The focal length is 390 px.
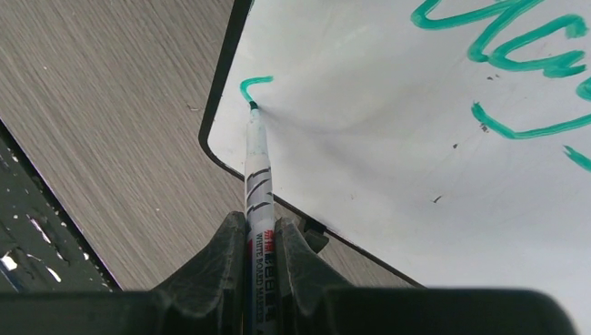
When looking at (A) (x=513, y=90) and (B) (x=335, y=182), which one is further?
(B) (x=335, y=182)

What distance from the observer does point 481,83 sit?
120 millimetres

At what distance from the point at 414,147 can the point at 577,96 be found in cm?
5.4

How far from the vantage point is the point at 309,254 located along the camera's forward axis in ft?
0.34

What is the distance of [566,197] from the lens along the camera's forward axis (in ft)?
0.46

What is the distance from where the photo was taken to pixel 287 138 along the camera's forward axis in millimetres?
184

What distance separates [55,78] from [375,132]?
20.9cm

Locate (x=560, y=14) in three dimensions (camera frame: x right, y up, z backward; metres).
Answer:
(0.062, 0.036, -0.097)

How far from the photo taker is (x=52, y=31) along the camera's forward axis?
0.24m

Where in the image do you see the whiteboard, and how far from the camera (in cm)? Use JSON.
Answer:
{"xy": [398, 173], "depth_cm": 16.9}

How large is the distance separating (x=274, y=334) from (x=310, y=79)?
9.1 cm

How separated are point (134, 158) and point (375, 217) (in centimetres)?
15.9

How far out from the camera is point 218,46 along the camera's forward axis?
24.1 cm

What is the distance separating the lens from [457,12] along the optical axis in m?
0.11

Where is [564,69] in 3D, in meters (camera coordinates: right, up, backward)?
(0.070, 0.025, -0.107)

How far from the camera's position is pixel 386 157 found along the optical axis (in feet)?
0.54

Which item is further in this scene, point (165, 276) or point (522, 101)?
point (165, 276)

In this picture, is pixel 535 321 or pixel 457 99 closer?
pixel 535 321

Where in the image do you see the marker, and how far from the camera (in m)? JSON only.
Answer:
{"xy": [256, 164], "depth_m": 0.145}
